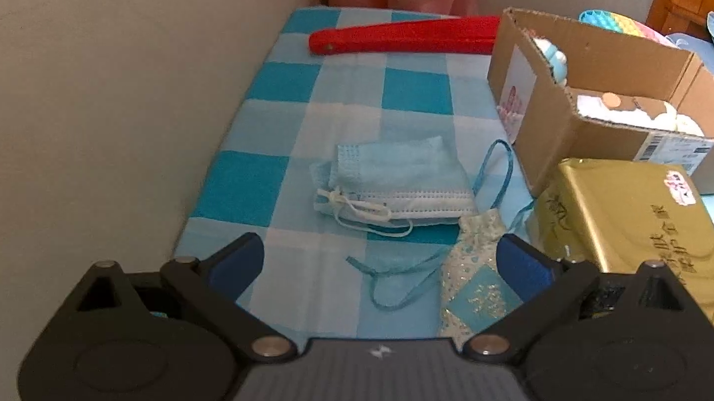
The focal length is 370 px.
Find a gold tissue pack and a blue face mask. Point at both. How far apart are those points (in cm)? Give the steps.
Gold tissue pack: at (638, 238), depth ≈ 13.1 cm
Blue face mask: at (395, 186), depth ≈ 19.0 cm
Offset across the image ≈ 10.9 cm
Depth offset = 19.0 - 13.1 = 5.9 cm
Straight-line distance = sqrt(offset across the image^2 + depth offset^2) = sqrt(10.9^2 + 5.9^2) = 12.4 cm
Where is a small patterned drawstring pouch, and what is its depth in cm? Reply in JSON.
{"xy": [472, 280], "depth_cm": 16.3}
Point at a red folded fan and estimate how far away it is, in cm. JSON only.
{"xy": [404, 42], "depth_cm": 33.8}
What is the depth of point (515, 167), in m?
0.246
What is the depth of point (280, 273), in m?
0.183
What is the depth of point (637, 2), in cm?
95.7
